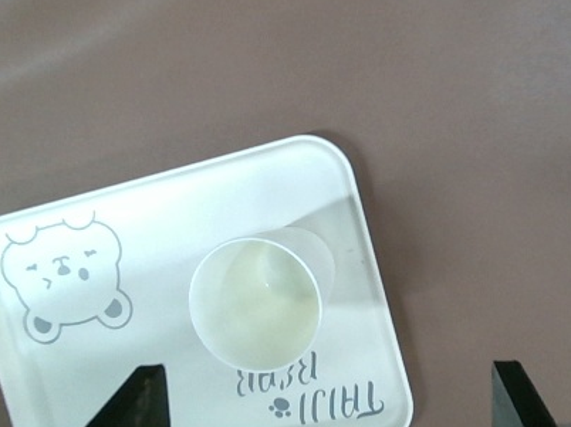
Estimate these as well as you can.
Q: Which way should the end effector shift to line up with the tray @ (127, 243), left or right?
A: left
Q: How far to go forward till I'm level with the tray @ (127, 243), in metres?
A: around 0.238 metres
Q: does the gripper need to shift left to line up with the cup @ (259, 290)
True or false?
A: true
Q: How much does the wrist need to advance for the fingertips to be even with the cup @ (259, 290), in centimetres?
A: around 21.1 centimetres
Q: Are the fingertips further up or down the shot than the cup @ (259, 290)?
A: down
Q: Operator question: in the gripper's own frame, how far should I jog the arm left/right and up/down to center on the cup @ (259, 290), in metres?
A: left: 0.061 metres, then down: 0.047 metres
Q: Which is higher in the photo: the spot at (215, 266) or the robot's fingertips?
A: the spot at (215, 266)
